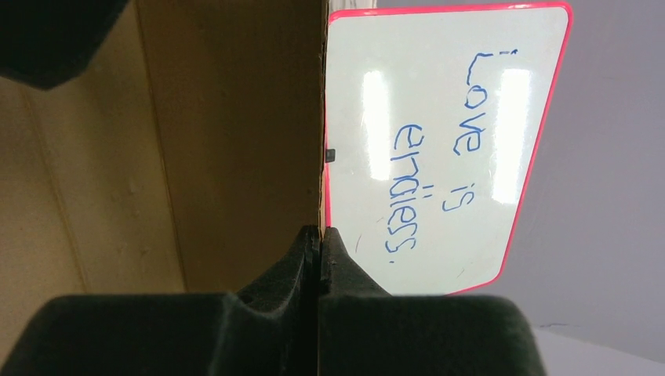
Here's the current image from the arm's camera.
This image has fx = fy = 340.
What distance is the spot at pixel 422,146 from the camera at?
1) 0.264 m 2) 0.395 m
2
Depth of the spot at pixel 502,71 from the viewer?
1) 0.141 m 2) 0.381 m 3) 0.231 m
2
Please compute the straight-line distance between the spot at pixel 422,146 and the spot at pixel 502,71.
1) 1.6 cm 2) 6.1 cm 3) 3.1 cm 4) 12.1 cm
4
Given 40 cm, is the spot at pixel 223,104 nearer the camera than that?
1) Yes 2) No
1
